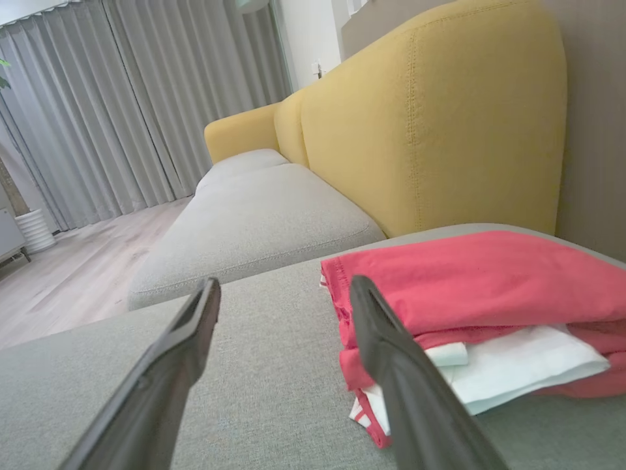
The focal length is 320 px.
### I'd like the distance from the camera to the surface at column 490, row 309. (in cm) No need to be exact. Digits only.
20

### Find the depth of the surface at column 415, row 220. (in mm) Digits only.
622

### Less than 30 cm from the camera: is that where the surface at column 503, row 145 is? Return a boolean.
False

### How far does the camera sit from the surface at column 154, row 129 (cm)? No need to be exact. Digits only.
329

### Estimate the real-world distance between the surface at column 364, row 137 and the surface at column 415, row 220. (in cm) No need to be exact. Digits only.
23

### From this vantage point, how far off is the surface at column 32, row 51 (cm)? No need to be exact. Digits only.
288

